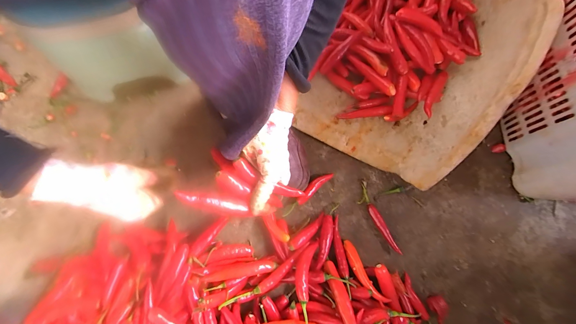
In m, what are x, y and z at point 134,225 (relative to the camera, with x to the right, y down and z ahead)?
(-0.257, 0.106, 0.452)

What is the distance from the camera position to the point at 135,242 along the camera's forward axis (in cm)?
44.1

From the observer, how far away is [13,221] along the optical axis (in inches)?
17.98

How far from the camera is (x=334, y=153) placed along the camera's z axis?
49.9 centimetres

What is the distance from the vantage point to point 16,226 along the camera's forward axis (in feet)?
1.50

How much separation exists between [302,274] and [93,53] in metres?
0.47

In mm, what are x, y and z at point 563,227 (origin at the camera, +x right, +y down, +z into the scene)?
(467, 112, 457)

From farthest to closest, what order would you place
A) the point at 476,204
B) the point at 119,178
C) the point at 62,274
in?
the point at 476,204
the point at 62,274
the point at 119,178

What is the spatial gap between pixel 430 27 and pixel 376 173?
0.27 metres

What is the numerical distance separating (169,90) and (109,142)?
0.14 m

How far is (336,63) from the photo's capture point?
518mm

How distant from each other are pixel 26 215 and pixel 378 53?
2.201 ft

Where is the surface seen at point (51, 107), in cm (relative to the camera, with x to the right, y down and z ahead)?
(-43.5, -10.0, 49.6)

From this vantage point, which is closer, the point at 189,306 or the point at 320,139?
the point at 189,306

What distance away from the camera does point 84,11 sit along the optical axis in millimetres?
349

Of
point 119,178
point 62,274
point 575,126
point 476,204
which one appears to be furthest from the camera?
point 476,204

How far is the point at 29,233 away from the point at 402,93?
683mm

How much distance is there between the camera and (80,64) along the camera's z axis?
0.43m

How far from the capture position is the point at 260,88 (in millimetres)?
248

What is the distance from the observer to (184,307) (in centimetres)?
39.2

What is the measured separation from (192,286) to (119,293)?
110 millimetres

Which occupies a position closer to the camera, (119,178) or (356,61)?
(119,178)
